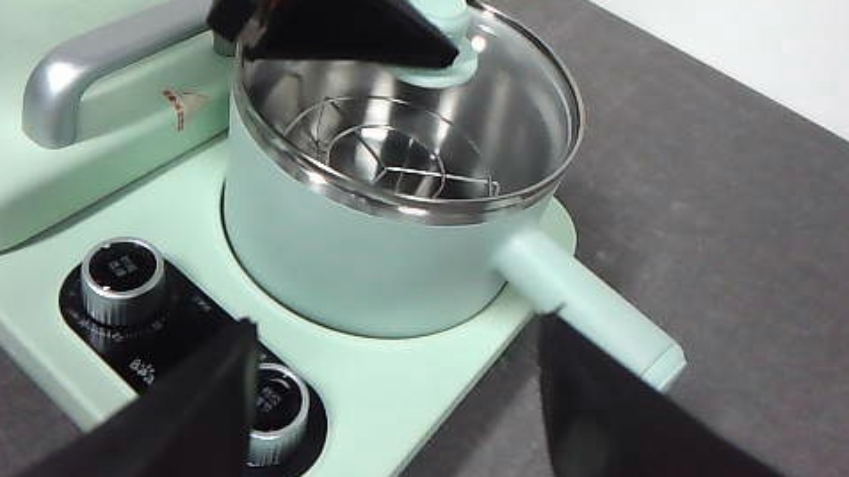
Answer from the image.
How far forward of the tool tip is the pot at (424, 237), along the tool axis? 18.1 cm
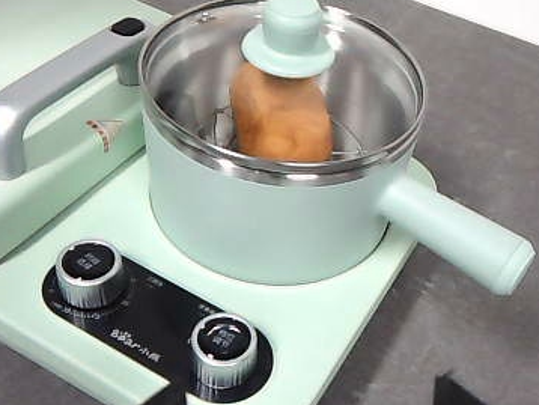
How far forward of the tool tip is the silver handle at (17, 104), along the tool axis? 25.4 cm
